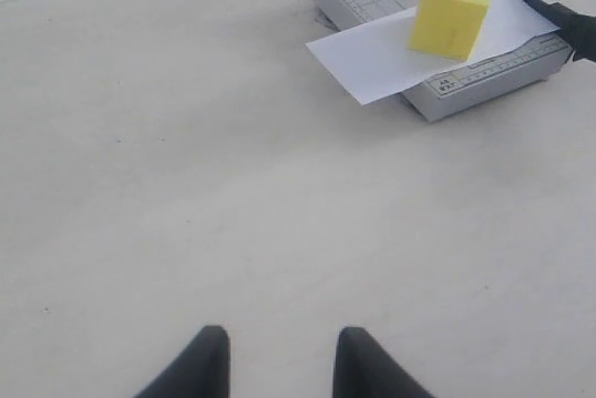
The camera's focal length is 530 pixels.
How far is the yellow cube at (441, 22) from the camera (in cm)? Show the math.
True size ~ 6.0 cm
Endpoints: (416, 17), (479, 31)
Apparent size = sqrt((479 - 416)**2 + (31 - 17)**2) = 65 px
Depth = focal length * true size / apparent size = 530 * 6.0 / 65 = 48.9 cm
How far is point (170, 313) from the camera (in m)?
0.406
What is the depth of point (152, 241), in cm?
44.1
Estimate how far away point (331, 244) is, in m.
0.449
